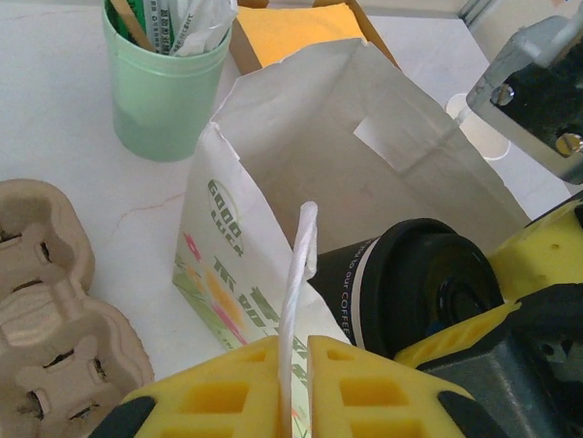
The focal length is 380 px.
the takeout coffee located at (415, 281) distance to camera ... 15.5 cm
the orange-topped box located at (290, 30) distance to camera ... 50.7 cm
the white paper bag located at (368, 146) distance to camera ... 24.6 cm
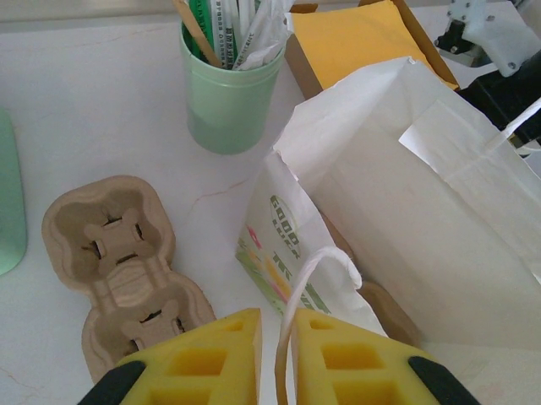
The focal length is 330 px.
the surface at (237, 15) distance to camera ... 32.1 cm
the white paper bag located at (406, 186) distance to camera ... 26.1 cm
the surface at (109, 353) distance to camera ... 27.8 cm
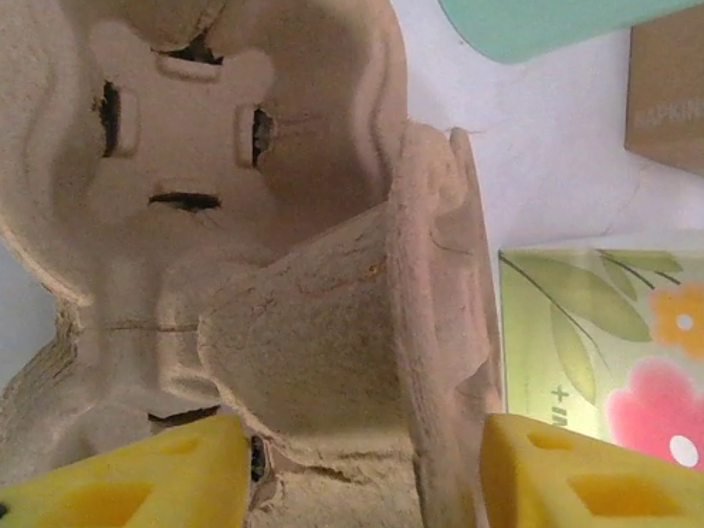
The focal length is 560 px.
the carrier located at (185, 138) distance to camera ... 16.8 cm
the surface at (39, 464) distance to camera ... 11.4 cm
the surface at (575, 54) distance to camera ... 32.8 cm
